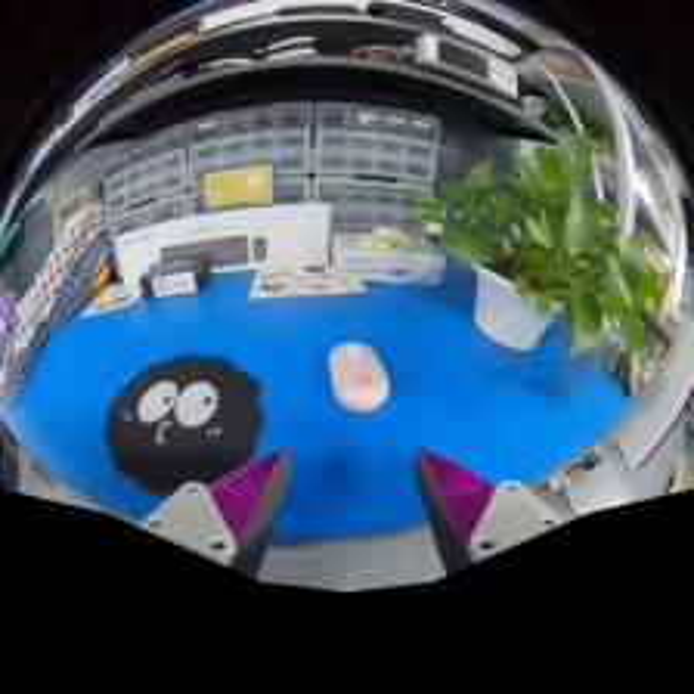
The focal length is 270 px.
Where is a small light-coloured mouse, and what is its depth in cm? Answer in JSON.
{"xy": [357, 373], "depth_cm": 27.6}
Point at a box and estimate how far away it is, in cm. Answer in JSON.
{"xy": [351, 255], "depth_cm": 48.8}
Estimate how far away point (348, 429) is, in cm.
25.7
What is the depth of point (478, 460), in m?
0.23
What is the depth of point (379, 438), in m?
0.25
